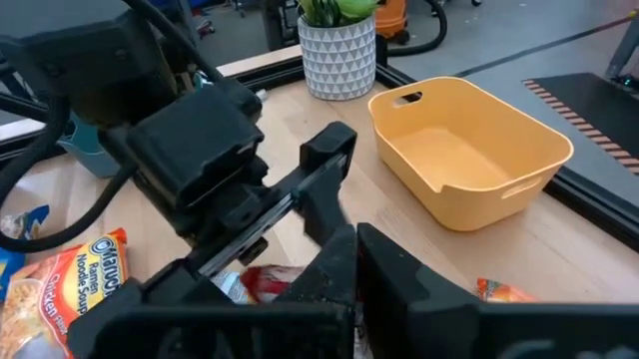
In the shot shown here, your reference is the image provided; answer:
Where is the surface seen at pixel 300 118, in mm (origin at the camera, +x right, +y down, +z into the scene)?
(-35, -106, 539)

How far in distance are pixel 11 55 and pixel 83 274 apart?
24.9 cm

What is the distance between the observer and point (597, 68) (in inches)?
86.97

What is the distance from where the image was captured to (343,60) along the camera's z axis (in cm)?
51.4

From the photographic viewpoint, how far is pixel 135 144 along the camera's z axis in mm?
132

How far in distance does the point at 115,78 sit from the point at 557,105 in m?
2.39

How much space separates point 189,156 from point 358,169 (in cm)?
31.6

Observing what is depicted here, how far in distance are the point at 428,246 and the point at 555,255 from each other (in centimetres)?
11.9

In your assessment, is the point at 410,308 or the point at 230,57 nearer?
the point at 410,308

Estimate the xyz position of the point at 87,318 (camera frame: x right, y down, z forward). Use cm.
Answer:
(-9.7, 5.7, 13.4)

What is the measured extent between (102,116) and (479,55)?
290.7 cm

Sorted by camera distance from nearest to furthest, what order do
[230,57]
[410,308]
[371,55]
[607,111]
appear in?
1. [410,308]
2. [371,55]
3. [607,111]
4. [230,57]

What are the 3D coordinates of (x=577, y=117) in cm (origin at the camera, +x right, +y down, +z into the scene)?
(146.9, -37.0, 183.2)

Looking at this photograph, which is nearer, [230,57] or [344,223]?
[344,223]

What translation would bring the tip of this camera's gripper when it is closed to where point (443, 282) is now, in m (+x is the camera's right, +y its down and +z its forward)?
(0.014, 0.002, -0.044)

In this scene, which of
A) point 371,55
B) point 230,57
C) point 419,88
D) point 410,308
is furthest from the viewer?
point 230,57

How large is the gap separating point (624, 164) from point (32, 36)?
2.10 m

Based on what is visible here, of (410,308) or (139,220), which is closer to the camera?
(410,308)

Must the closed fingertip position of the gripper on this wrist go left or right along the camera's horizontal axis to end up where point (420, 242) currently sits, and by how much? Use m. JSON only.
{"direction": "right", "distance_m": 0.094}

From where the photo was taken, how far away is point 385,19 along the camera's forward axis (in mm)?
2690

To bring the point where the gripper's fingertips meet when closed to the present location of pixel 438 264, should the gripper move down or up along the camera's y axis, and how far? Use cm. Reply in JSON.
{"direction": "down", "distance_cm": 6.3}

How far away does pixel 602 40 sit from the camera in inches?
99.11

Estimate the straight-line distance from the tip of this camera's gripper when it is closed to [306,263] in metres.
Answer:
0.23

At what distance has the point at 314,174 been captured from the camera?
19.4cm

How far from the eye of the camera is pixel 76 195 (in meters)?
0.44

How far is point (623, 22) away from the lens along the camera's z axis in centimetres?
273.4

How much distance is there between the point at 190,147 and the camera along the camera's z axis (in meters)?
0.13
